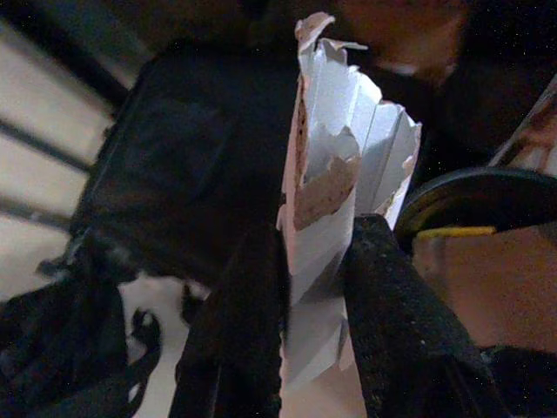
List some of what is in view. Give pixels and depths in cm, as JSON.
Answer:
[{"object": "torn white paper scrap", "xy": [335, 187], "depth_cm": 7.0}]

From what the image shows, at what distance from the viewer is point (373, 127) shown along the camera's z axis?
3.87 inches

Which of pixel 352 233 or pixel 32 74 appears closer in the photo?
pixel 352 233

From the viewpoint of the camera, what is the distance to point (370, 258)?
7.3 cm

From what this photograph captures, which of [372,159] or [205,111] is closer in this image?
[372,159]

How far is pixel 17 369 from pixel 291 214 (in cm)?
52.3

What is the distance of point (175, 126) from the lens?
18.91 inches

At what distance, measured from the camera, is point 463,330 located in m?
0.06

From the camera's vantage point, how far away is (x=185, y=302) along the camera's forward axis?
644 millimetres

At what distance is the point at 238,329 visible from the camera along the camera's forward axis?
0.06 metres

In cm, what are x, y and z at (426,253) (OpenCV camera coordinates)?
(19.5, 6.4, 48.1)

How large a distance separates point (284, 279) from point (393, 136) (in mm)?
51

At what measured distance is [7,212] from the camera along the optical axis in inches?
23.28

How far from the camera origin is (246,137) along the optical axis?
1.460 feet

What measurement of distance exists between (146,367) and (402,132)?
1.932ft

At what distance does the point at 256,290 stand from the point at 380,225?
3.5 centimetres

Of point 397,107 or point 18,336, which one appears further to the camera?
point 18,336

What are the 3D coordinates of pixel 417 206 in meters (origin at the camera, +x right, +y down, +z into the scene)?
(0.163, 0.000, 0.429)
